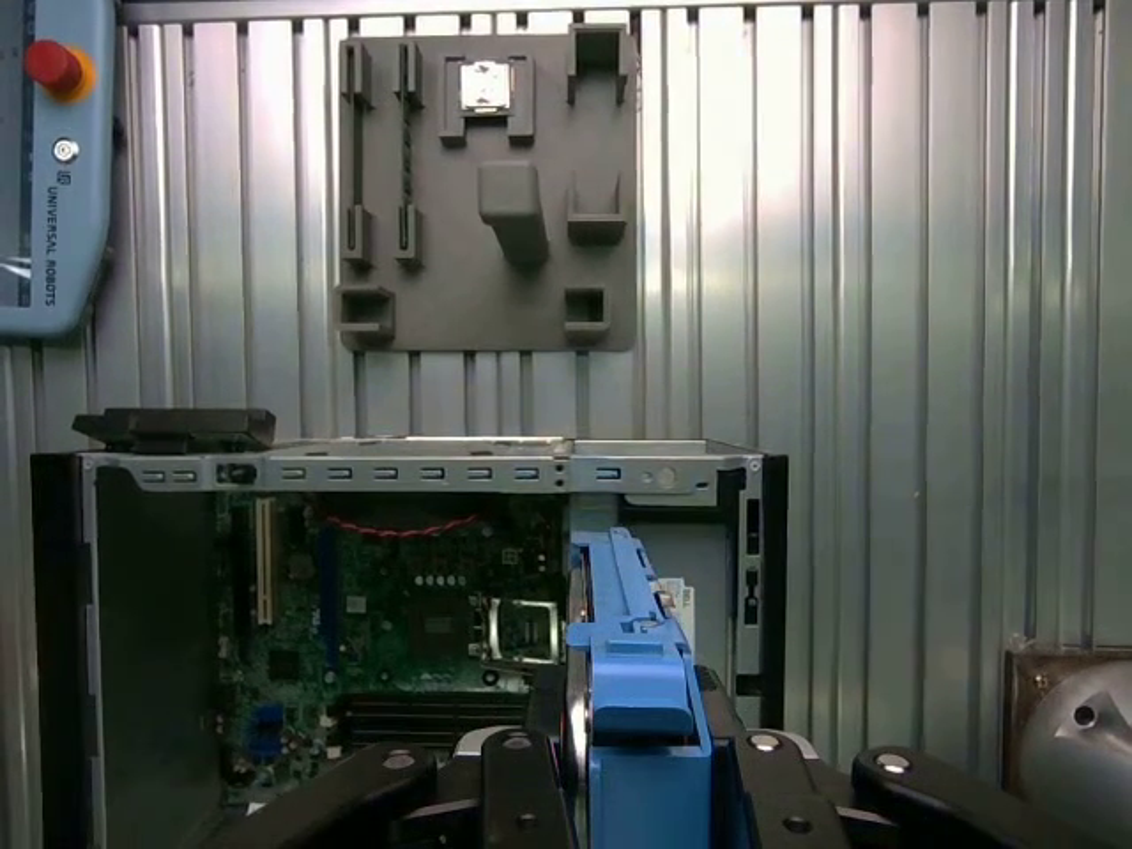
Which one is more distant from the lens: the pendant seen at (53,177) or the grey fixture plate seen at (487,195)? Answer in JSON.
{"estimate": "pendant"}
